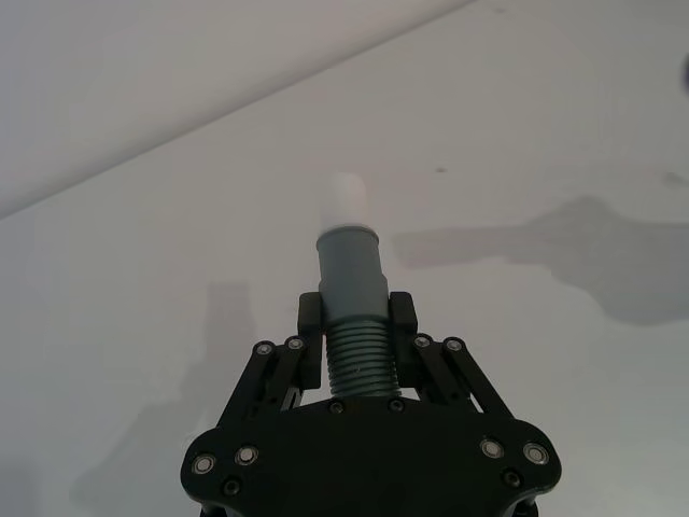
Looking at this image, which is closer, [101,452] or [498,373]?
[101,452]

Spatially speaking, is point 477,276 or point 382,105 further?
point 382,105

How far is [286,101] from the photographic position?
0.40 meters

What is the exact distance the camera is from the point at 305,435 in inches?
4.16

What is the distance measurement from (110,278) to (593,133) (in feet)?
1.35

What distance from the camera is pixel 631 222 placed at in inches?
12.67

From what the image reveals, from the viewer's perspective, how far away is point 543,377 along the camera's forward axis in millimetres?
262

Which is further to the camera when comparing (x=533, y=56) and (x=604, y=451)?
(x=533, y=56)

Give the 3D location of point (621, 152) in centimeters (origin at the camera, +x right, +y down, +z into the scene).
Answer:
(24.1, -9.3, 36.3)

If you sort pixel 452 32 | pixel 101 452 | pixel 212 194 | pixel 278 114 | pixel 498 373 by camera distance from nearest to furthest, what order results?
pixel 101 452 < pixel 498 373 < pixel 212 194 < pixel 278 114 < pixel 452 32

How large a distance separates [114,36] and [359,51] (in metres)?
0.25

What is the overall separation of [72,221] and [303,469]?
0.29 metres

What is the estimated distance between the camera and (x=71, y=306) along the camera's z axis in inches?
10.37

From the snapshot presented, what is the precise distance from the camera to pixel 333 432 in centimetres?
10.6

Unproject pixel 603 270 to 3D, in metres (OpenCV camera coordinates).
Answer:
(0.186, 0.008, 0.301)

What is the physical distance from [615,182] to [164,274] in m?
0.36

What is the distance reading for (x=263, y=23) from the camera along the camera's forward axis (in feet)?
1.37

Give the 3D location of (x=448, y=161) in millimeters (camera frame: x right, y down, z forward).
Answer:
(90, -85, 363)

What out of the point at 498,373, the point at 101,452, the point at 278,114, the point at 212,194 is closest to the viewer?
the point at 101,452

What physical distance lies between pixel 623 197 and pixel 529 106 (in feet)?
0.43

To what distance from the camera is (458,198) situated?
33.8 cm

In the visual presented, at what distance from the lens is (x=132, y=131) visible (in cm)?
39.1

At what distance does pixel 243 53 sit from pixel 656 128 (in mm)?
396
